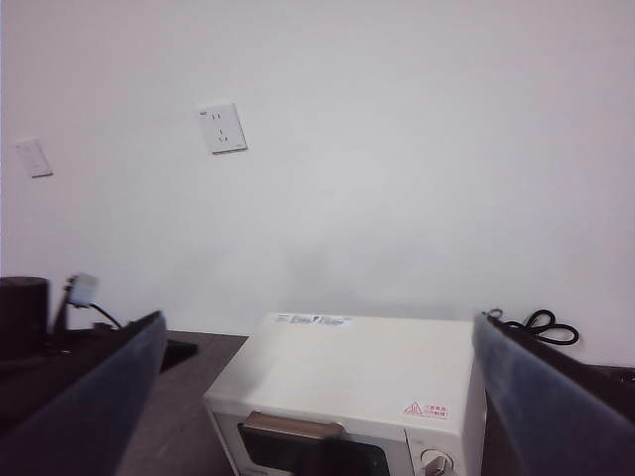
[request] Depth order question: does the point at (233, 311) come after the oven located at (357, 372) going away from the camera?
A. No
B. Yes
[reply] B
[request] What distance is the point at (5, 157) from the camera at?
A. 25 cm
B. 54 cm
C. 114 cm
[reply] C
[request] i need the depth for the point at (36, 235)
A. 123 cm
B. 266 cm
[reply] A
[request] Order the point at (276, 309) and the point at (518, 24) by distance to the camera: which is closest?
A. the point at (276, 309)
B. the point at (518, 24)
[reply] B
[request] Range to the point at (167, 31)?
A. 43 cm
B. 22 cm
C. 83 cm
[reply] C
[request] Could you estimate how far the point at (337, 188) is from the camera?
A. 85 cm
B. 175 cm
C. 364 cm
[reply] A
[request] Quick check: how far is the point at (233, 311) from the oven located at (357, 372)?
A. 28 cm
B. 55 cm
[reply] B
